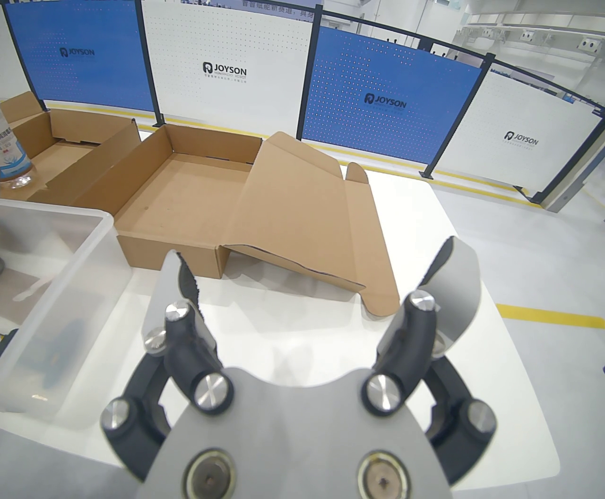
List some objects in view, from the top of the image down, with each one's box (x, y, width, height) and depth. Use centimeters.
1. white partition panel: [143, 1, 168, 134]; 198.4 cm
2. blue partition panel: [302, 27, 178, 136]; 202.6 cm
3. white partition panel: [437, 72, 163, 119]; 204.7 cm
4. open cardboard box: [74, 125, 325, 191]; 42.6 cm

